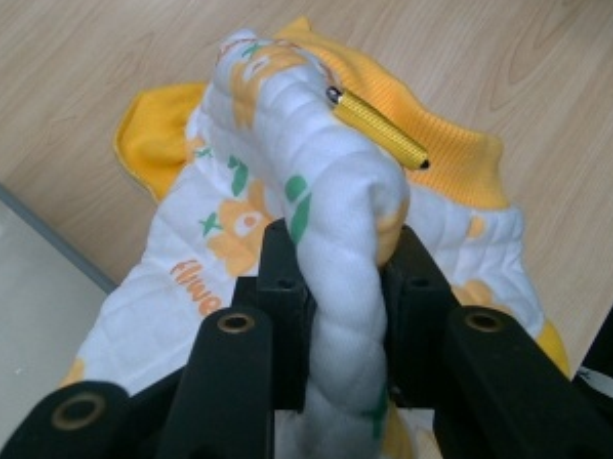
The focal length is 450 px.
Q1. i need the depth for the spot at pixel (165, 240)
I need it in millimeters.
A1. 134

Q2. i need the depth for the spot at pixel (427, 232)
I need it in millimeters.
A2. 121

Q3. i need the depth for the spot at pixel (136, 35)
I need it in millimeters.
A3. 374

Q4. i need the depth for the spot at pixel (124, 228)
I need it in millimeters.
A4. 325

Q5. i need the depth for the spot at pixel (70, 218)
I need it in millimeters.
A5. 329

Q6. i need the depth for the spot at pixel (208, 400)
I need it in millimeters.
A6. 55

